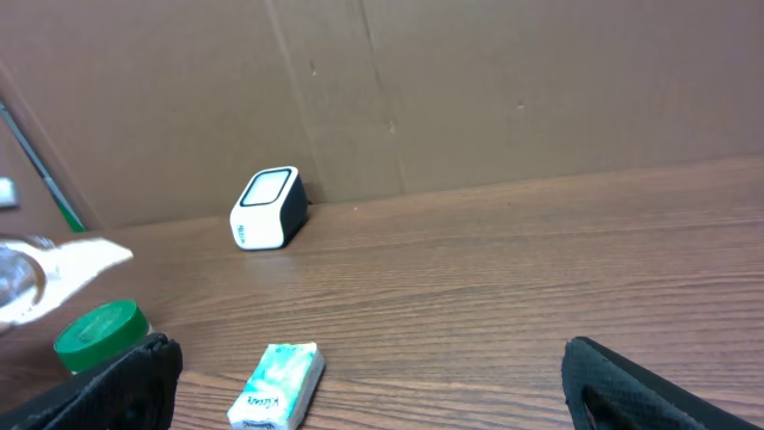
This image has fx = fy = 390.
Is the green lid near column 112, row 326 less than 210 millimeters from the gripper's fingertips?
no
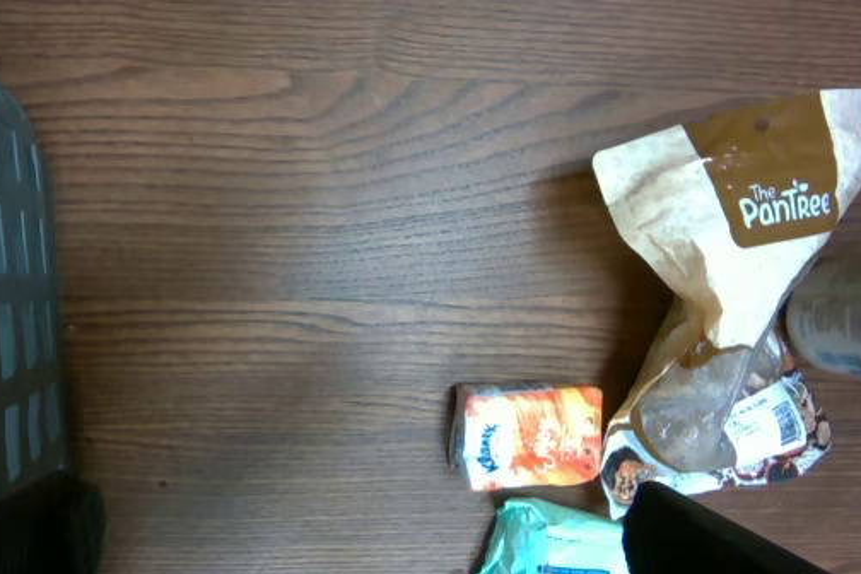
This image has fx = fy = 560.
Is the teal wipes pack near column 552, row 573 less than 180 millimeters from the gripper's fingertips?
no
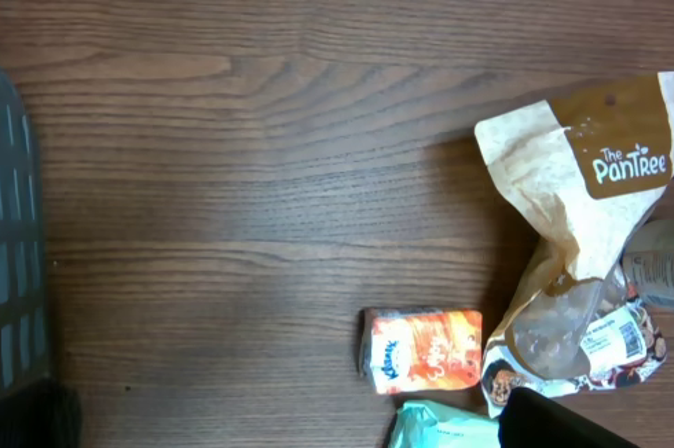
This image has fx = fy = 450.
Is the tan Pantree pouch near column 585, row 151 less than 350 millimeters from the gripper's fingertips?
yes
